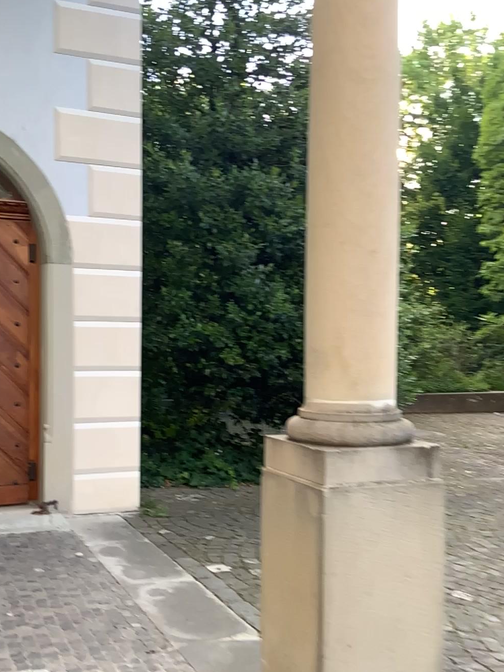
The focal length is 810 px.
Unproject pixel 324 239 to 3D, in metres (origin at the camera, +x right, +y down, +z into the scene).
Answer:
(0.21, -0.28, 2.39)

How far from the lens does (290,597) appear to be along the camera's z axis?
2504 millimetres

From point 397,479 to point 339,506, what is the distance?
0.58ft

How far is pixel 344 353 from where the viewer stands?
2.38 meters

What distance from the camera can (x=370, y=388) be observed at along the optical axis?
2.35 metres

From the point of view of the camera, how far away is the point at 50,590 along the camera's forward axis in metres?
4.06

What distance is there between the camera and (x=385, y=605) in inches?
88.5

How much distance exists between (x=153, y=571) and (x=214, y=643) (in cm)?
108

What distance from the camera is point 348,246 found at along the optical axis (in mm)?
2340

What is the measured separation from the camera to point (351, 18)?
7.91ft

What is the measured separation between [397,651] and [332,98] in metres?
1.61

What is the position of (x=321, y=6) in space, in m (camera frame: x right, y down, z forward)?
(0.21, -1.00, 2.51)

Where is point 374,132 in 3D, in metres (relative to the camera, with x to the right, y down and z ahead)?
(0.35, -0.58, 2.33)

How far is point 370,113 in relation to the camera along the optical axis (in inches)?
92.2

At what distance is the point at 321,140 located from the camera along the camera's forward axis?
2.46 metres
